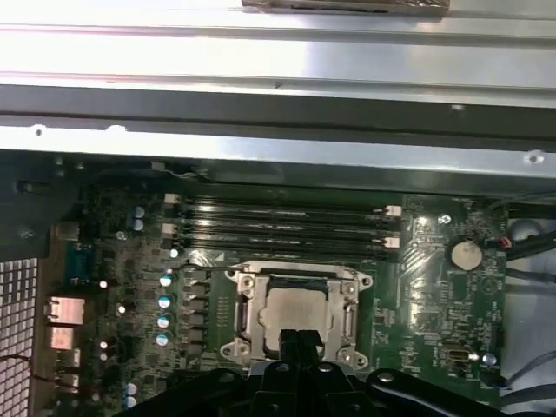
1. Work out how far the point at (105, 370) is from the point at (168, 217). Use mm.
120 mm
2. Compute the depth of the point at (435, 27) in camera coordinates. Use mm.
267 mm
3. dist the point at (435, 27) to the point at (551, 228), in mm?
176 mm
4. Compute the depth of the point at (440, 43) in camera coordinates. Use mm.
267 mm
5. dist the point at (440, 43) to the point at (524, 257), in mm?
176 mm
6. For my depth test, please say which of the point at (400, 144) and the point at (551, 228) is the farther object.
The point at (551, 228)
